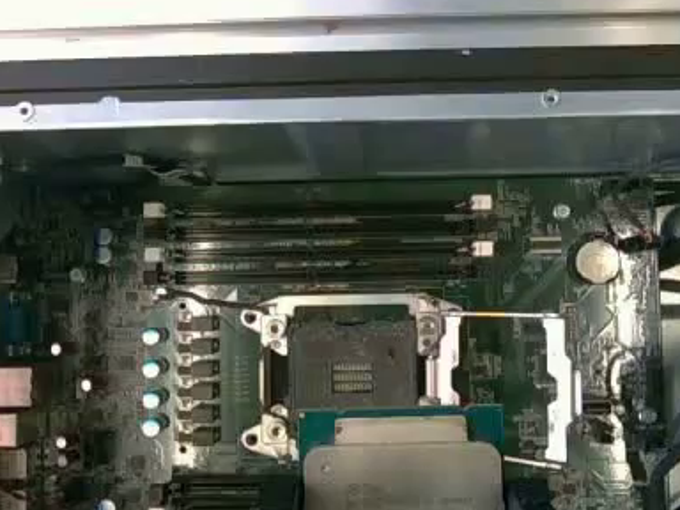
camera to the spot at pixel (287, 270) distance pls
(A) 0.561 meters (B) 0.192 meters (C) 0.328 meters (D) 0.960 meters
(C) 0.328 meters
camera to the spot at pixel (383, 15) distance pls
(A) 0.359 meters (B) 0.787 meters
(A) 0.359 meters
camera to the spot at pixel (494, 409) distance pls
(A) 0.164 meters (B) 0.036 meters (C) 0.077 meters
(A) 0.164 meters
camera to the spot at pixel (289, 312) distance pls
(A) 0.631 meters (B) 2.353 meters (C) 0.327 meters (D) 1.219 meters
(C) 0.327 meters
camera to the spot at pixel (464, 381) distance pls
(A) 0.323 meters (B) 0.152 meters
(A) 0.323 meters
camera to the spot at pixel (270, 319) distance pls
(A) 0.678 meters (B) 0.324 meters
(B) 0.324 meters
